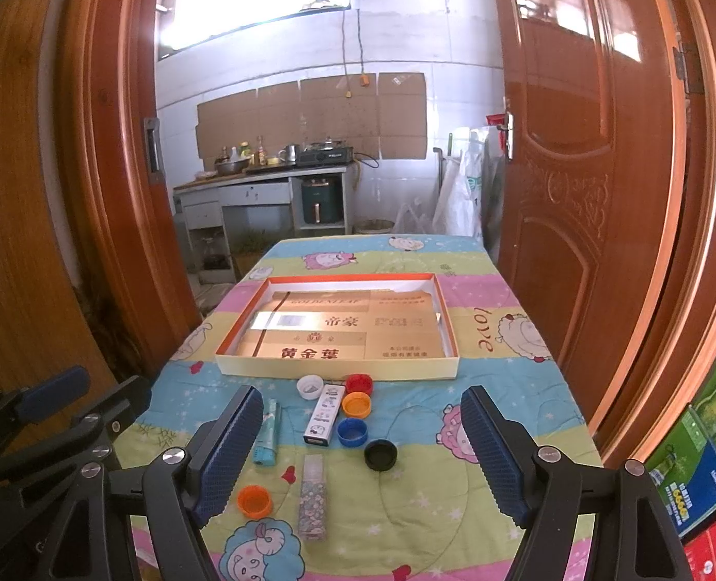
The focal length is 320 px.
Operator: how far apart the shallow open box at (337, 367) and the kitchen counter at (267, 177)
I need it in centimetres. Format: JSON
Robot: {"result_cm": 166.9}
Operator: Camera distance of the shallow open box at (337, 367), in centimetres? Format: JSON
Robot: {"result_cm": 35.6}
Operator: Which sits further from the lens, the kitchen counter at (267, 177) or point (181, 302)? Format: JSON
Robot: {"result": "kitchen counter at (267, 177)"}
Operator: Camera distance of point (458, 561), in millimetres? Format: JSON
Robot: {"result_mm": 166}
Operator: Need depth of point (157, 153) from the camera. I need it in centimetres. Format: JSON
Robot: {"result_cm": 37.3}
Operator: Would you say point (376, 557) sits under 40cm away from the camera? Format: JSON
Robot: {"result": true}
